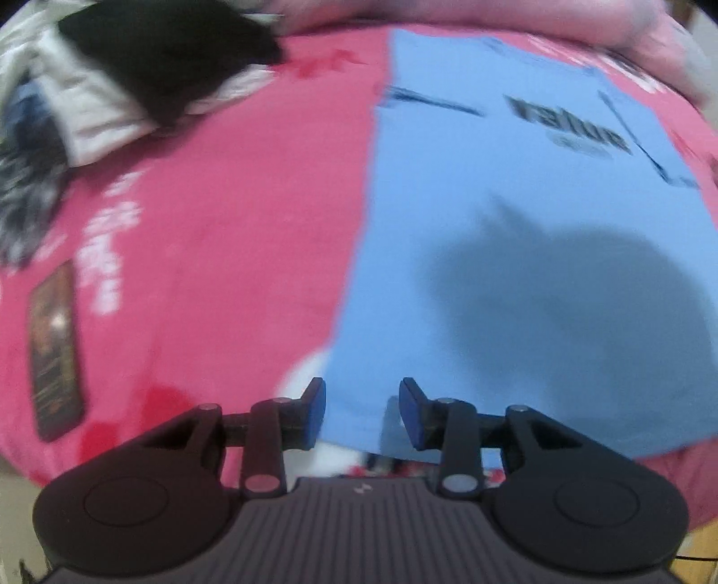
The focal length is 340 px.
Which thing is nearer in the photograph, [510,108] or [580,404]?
[580,404]

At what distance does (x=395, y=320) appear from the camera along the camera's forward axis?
0.699ft

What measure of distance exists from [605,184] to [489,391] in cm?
26.8

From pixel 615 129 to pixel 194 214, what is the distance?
529mm

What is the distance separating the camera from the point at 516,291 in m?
0.221

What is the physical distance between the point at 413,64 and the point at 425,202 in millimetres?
241

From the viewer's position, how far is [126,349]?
8.20 inches

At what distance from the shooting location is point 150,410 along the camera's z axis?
191 mm

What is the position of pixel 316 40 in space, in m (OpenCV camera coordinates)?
(-0.067, -0.418, 0.397)

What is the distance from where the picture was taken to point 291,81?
1.144ft

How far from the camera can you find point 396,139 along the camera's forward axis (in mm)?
288

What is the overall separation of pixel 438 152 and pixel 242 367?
245mm

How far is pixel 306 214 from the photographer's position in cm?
25.2

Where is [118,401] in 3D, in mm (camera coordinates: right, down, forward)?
(-175, 67, 192)

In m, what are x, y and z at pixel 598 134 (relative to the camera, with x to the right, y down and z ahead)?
(0.307, -0.223, 0.305)

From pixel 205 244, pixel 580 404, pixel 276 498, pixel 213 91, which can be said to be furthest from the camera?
pixel 213 91

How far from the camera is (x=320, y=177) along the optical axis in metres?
0.269

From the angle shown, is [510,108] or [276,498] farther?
[510,108]

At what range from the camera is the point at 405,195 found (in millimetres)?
257

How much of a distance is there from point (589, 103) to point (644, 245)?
0.264 metres

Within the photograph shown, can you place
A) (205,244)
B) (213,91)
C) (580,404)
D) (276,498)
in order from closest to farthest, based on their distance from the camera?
1. (276,498)
2. (580,404)
3. (205,244)
4. (213,91)

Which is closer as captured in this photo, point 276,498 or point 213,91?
point 276,498

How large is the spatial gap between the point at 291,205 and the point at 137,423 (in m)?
0.202
